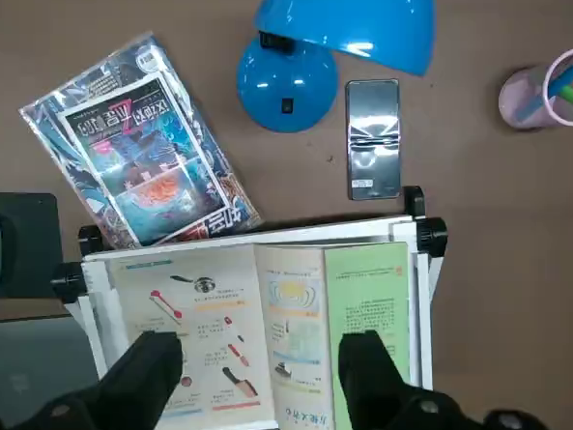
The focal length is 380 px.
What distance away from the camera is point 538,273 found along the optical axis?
58.5 centimetres

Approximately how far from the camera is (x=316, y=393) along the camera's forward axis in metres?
0.418

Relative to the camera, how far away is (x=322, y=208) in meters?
0.559

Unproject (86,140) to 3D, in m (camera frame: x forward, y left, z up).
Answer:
(0.484, 0.260, 0.097)

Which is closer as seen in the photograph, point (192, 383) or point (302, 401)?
point (302, 401)

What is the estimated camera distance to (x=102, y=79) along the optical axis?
50.9 centimetres

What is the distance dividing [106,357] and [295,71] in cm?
44.4

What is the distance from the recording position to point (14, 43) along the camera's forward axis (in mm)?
505

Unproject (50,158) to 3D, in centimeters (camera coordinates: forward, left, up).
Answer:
(53.3, 33.9, 8.0)

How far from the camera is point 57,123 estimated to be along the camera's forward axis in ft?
1.695

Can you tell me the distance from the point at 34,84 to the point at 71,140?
8.9 cm

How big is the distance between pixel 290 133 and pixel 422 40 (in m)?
0.343

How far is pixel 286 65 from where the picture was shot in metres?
0.510

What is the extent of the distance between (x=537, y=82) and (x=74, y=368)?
2.533 ft

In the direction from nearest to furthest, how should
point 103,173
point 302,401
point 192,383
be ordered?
1. point 302,401
2. point 192,383
3. point 103,173

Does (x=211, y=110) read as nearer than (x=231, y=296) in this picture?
No

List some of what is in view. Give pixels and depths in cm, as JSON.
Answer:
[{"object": "black phone", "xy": [371, 136], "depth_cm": 53.6}, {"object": "book", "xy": [264, 307], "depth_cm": 44.0}]

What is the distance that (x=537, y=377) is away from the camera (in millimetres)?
617
